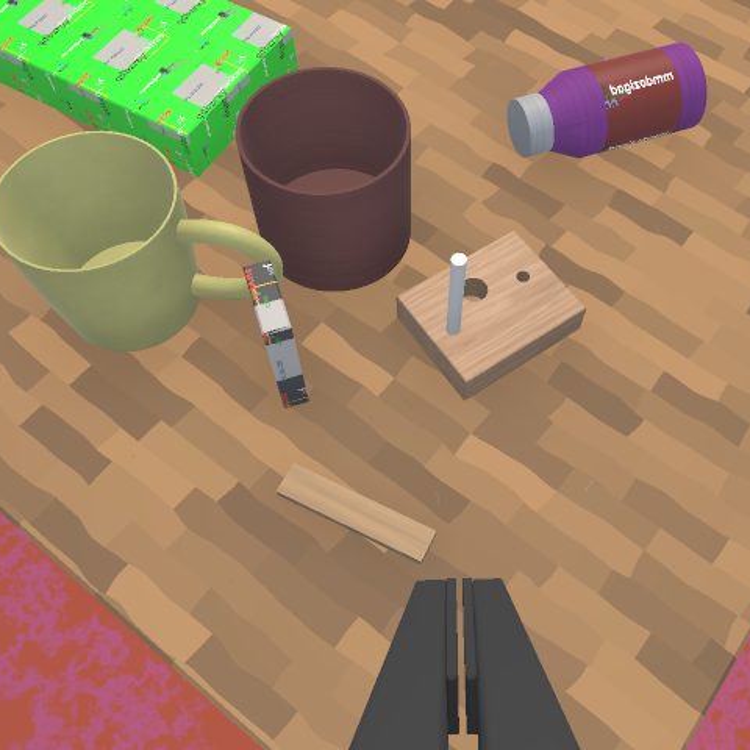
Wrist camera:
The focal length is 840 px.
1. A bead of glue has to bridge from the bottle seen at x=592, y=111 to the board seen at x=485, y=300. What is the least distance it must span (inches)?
~1.9 in
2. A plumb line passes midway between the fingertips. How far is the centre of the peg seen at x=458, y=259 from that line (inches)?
~6.8 in
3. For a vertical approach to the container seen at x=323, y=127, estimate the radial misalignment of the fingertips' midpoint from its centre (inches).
~9.7 in
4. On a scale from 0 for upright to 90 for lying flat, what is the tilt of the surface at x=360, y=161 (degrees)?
~0 deg
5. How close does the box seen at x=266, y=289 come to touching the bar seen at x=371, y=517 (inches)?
~1.1 in
